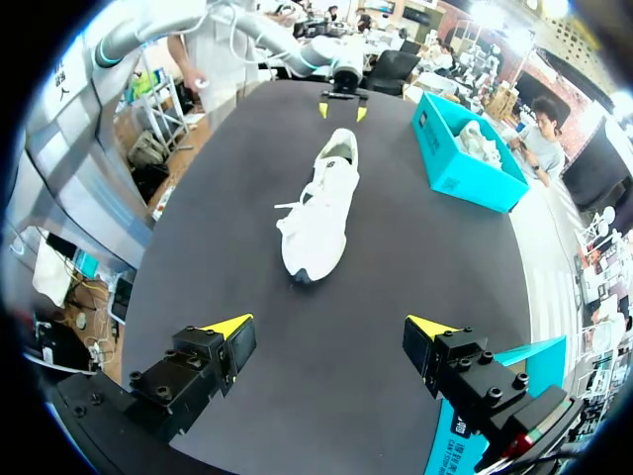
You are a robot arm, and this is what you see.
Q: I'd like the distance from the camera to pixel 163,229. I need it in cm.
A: It's roughly 35.4 cm from the lens.
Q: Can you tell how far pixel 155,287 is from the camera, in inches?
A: About 11.7 in.
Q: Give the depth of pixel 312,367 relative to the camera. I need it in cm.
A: I'd estimate 28.3 cm.
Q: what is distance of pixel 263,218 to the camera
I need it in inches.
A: Maybe 15.4 in.
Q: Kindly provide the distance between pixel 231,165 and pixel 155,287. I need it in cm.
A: I get 33.3 cm.
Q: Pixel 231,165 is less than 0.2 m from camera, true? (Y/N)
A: N
